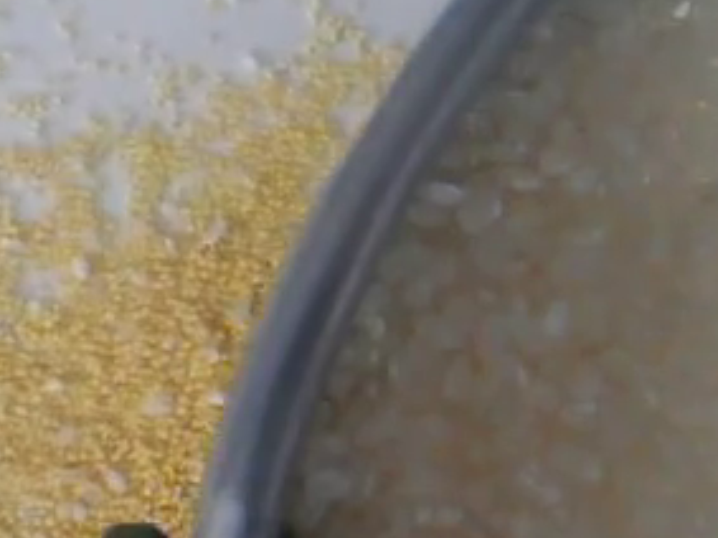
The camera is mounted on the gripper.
The camera is separated from the spot at (143, 366) by 0.20m.
By my estimate, the spot at (171, 72) is 0.21m from the camera.
By my estimate, the spot at (298, 115) is 0.21m from the camera.
From the viewpoint of this photo, the spot at (275, 90) is 0.21m away.
